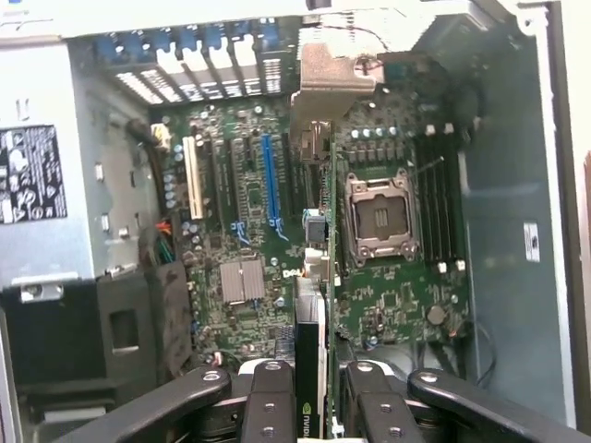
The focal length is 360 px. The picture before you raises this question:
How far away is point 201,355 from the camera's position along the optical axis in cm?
39.8

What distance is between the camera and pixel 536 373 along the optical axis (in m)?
0.294

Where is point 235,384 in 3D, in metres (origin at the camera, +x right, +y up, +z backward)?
(-0.017, -0.045, -0.103)

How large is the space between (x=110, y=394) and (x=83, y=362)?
31mm

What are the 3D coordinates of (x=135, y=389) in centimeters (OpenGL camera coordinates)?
(-11.8, -12.2, -26.8)

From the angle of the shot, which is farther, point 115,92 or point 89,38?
point 115,92

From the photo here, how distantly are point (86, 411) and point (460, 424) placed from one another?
0.271 m

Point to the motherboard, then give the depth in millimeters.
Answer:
[387, 305], 403 millimeters

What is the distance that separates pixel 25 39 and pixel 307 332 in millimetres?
271

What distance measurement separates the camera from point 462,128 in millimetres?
384

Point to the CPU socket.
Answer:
(379,216)

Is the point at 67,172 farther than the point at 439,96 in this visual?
No

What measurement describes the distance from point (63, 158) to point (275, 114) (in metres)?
0.215

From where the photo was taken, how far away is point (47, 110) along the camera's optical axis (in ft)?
0.801

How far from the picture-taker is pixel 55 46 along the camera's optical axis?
0.243 m

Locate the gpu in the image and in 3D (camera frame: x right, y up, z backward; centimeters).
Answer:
(310, 338), at (0.6, -3.9, -12.5)

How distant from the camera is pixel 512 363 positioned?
1.095 feet

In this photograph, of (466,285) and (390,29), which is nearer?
(390,29)

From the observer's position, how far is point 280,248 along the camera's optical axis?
1.303 ft

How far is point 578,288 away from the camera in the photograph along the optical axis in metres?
0.254
